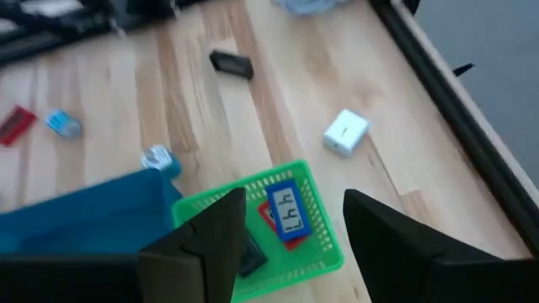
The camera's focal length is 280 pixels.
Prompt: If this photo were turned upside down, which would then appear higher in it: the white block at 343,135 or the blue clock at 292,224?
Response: the blue clock

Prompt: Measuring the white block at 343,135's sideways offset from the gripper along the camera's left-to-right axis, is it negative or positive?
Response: positive

